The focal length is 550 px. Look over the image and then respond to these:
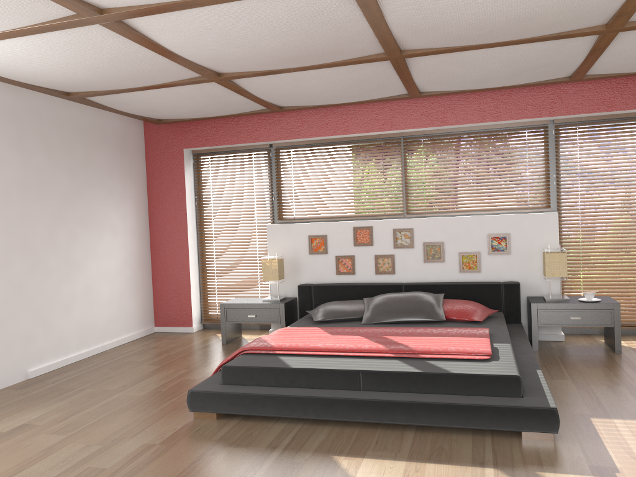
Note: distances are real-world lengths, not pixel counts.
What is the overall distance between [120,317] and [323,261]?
2245 millimetres

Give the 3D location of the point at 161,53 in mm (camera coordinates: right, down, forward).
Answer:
(-1022, -1209, 3604)

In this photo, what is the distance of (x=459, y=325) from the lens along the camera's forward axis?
4.55 meters

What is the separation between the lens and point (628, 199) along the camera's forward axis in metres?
5.19

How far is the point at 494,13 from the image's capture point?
303 cm

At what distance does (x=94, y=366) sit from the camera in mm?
4974

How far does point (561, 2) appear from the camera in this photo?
9.60 ft

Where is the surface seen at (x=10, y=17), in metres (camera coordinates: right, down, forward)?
(-1.60, -1.15, 2.87)

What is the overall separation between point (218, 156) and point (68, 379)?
2.92 meters

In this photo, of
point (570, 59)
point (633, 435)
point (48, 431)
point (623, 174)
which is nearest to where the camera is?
point (633, 435)

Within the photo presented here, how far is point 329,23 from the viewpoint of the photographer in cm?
314

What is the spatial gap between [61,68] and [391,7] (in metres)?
2.23

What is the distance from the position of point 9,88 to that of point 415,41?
332 centimetres

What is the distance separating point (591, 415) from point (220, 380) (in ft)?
7.61

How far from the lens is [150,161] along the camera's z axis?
638cm

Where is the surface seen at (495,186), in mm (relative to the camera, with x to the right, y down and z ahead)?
(1783, -521, 5537)

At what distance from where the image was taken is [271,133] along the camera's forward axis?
596 centimetres

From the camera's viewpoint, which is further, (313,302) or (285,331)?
(313,302)

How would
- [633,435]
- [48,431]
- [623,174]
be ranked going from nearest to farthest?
[633,435]
[48,431]
[623,174]

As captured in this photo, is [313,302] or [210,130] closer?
[313,302]

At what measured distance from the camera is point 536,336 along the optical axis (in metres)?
4.79

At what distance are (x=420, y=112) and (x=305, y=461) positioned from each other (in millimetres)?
3777

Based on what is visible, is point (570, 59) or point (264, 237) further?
point (264, 237)
